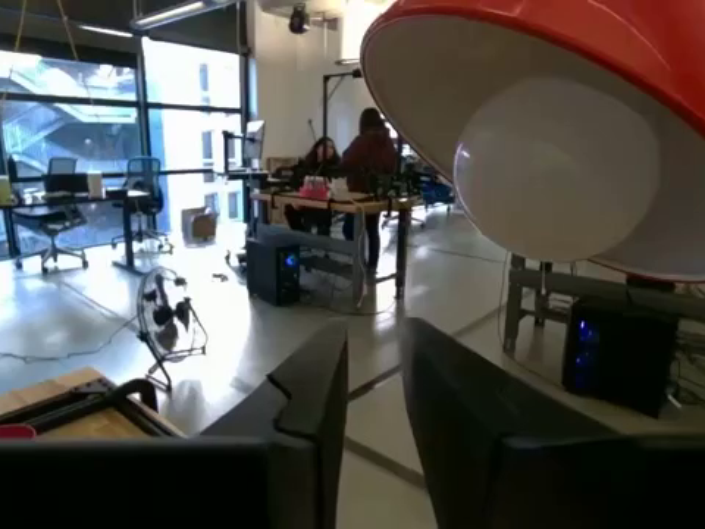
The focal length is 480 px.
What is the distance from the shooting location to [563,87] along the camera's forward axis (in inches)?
4.60

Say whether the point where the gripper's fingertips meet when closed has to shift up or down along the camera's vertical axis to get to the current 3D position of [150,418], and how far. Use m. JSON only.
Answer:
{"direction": "down", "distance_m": 0.230}

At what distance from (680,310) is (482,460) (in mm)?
2752

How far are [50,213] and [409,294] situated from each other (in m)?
3.238

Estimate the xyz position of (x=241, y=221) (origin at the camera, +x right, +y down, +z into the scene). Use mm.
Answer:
(-1223, -479, 5243)

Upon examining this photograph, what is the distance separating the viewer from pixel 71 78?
4.291 metres

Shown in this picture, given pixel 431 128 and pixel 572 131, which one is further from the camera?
pixel 431 128

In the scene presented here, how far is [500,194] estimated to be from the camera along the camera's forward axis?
0.449 feet

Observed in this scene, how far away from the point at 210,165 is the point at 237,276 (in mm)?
1525

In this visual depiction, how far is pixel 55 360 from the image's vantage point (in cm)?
267.3

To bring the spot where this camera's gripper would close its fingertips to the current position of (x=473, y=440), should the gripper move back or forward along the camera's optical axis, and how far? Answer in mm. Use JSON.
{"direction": "back", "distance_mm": 39}

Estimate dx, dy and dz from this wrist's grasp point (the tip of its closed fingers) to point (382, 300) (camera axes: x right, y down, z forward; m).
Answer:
(0.235, 0.274, 3.822)

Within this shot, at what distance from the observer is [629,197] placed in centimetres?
12.4

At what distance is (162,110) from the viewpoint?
190.80 inches

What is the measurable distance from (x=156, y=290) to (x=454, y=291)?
248.3 cm

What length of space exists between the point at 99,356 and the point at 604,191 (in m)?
3.076

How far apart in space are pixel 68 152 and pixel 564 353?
4.447m

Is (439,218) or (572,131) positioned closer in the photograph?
(572,131)

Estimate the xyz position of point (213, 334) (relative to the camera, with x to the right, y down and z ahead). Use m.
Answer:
(-0.935, 0.468, 3.201)

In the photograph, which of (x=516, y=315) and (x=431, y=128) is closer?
(x=431, y=128)

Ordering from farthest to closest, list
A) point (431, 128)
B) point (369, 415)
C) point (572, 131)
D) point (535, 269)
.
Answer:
1. point (535, 269)
2. point (369, 415)
3. point (431, 128)
4. point (572, 131)

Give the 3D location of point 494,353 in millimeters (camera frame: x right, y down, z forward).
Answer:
(885, 555, 3026)

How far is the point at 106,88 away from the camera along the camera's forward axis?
177.04 inches

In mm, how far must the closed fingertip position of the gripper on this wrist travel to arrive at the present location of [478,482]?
44

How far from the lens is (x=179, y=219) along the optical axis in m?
5.068

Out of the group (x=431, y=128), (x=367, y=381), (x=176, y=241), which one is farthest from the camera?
(x=176, y=241)

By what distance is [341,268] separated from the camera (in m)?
3.819
